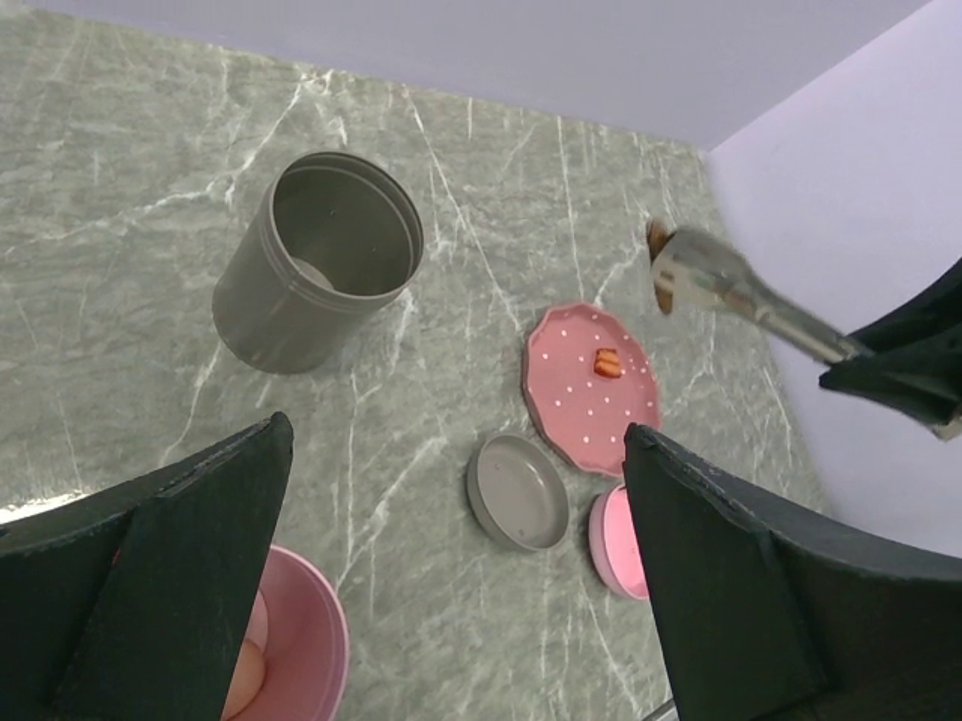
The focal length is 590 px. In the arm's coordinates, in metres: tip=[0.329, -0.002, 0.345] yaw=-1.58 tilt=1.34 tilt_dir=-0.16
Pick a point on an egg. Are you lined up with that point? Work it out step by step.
Egg: pixel (251, 669)
Spot straight below the gripper: (212, 550)
Gap right in the picture: about 0.030 m
Gap up in the picture: about -0.073 m
Picture right, in the arm's axes = (cos(yaw), sin(yaw)) = (cos(-1.58), sin(-1.58)) = (-0.009, -1.000)
Picture up, in the arm's axes = (-sin(yaw), cos(yaw)) = (1.000, -0.009)
Move = gap right * picture right + gap up * picture up = 0.030 * (-0.009, -1.000) + (-0.073) * (1.000, -0.009) = (-0.073, -0.029) m
Goal = tip + move = (0.329, -0.002) + (-0.073, -0.029) = (0.256, -0.031) m
Distance to move = sqrt((-0.073)^2 + (-0.029)^2) = 0.079 m
Lined up (within 0.02 m)? 0.079 >= 0.02, so no
